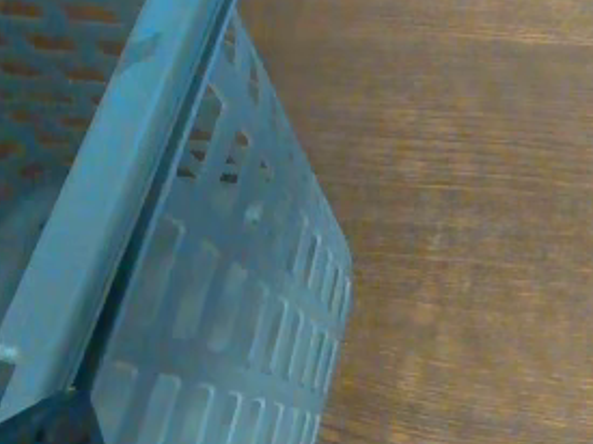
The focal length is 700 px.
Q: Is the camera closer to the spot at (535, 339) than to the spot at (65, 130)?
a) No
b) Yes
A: b
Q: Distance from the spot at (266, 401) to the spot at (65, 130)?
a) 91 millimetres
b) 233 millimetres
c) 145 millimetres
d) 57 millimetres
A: b
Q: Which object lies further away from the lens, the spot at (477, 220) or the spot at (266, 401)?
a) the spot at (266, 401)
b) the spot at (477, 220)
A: b
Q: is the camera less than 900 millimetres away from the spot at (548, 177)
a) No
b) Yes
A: b
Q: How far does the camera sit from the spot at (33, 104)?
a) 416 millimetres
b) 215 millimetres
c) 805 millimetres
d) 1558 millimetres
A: a
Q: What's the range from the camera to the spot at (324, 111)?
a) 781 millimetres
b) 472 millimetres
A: b
